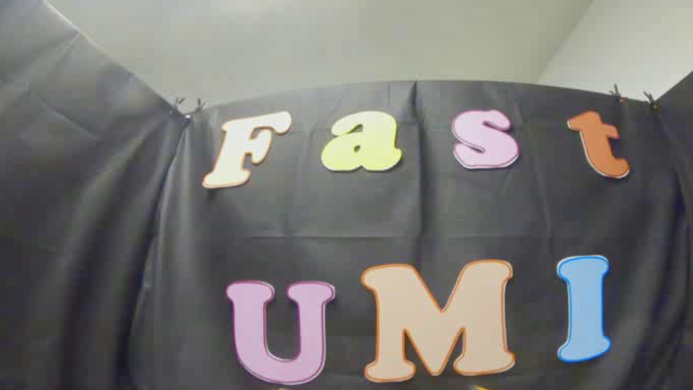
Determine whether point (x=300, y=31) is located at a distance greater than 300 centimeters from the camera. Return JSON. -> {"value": false}
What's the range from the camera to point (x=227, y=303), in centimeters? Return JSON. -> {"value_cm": 77.1}
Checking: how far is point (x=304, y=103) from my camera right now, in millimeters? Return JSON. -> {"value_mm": 1138}
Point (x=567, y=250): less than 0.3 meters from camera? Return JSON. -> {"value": false}
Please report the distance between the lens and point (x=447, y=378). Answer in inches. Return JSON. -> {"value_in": 23.4}
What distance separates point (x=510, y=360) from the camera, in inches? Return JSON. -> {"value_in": 23.1}
